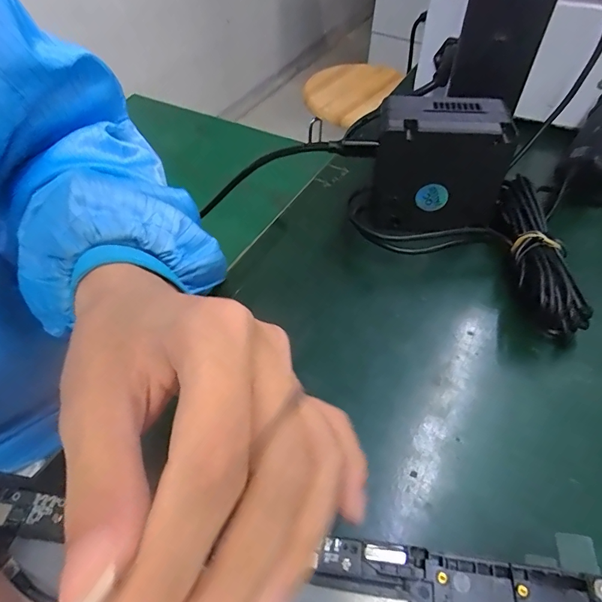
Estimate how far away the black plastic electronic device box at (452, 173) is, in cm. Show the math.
Edge pixels: (374, 159), (512, 159)
Physical size ~ 8.9 cm
Size in the image = 512 - 374 = 138 px
Focal length ~ 410 px
Depth = focal length * physical size / size in the image = 410 * 8.9 / 138 = 26.4 cm
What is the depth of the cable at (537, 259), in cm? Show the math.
Edge pixels: (501, 185), (570, 340)
Physical size ~ 9.7 cm
Size in the image = sqrt((570 - 501)**2 + (340 - 185)**2) = 170 px
Depth = focal length * physical size / size in the image = 410 * 9.7 / 170 = 23.4 cm
